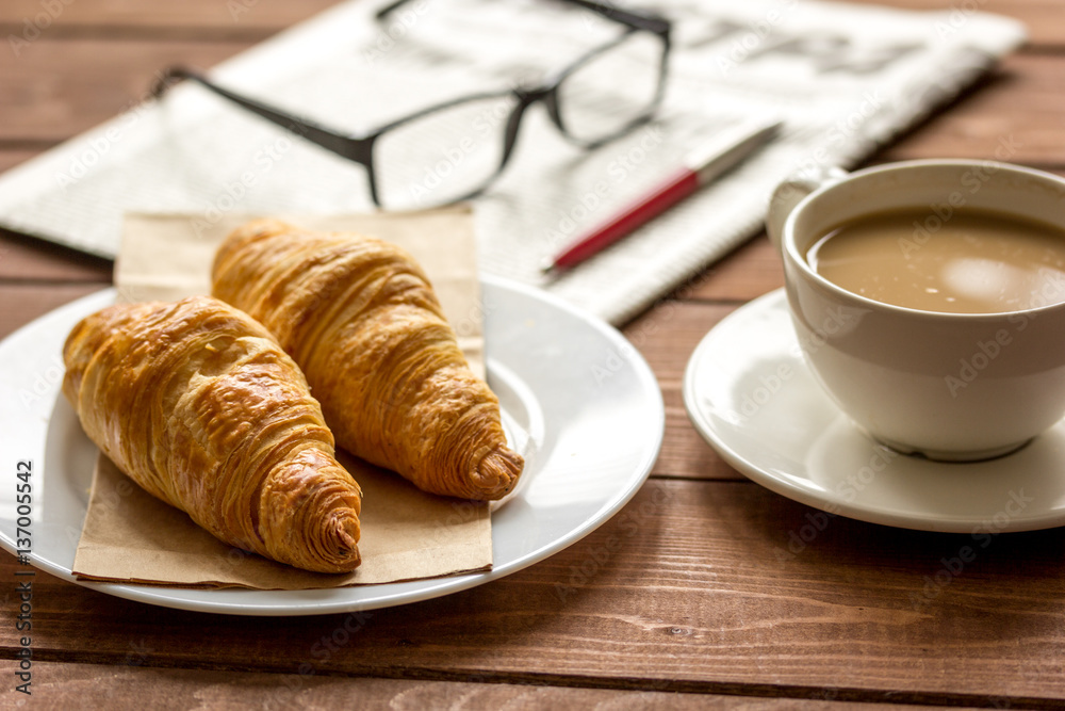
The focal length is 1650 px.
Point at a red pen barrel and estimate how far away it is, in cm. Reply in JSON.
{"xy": [631, 219], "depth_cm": 59.8}
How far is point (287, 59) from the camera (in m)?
0.740
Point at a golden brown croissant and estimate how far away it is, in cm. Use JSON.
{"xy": [373, 354], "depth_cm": 46.5}
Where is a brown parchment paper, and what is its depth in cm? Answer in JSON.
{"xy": [387, 495], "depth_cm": 45.9}
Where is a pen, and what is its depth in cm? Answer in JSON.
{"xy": [669, 190], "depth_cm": 61.2}
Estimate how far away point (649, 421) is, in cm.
47.0
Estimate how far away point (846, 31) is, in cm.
73.5
